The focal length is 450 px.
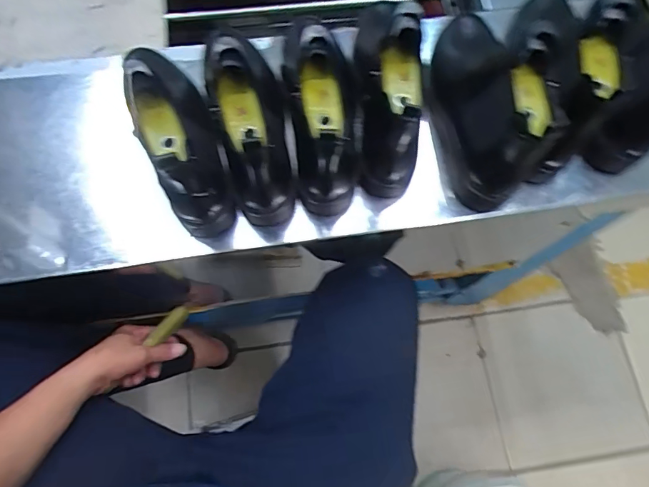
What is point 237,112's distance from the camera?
43.1cm

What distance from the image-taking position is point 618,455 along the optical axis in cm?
115.5

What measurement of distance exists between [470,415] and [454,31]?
0.969 m

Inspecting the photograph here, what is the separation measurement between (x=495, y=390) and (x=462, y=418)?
0.379ft

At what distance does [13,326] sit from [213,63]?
0.466 meters

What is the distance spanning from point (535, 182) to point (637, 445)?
3.313 ft

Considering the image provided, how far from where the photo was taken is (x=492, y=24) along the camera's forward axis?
639 millimetres

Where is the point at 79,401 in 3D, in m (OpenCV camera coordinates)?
(-0.301, 0.194, 0.554)

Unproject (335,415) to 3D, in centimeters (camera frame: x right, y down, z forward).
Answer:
(1.2, 19.2, 50.3)

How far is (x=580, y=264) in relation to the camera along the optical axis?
127.5 centimetres

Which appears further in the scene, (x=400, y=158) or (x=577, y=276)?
(x=577, y=276)

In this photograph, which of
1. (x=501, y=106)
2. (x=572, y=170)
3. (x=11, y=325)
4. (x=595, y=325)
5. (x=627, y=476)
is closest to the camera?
(x=501, y=106)

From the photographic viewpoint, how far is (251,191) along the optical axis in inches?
18.96

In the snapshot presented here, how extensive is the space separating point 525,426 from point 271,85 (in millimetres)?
1071

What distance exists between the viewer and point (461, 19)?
593mm

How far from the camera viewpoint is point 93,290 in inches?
26.92

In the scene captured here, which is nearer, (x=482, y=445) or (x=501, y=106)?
(x=501, y=106)

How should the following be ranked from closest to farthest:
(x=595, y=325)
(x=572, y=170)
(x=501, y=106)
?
1. (x=501, y=106)
2. (x=572, y=170)
3. (x=595, y=325)

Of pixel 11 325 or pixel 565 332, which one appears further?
pixel 565 332

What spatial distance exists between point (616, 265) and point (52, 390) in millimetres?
1418

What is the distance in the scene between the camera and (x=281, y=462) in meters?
0.477

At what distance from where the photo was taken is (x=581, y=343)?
1.243 m

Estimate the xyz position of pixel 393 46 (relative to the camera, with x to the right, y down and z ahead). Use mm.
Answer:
(67, -192, 438)
